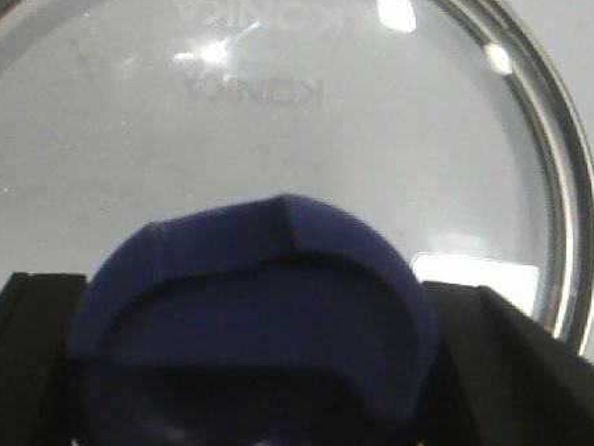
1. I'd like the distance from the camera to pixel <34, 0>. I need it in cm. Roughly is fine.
approximately 14 centimetres
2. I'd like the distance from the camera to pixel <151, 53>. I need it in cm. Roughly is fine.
approximately 15 centimetres
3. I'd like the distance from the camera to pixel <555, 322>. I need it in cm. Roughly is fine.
approximately 17 centimetres
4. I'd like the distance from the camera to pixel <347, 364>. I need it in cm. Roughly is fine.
approximately 9 centimetres
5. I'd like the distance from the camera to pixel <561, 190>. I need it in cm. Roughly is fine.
approximately 16 centimetres
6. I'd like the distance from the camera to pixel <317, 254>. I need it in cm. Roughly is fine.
approximately 8 centimetres
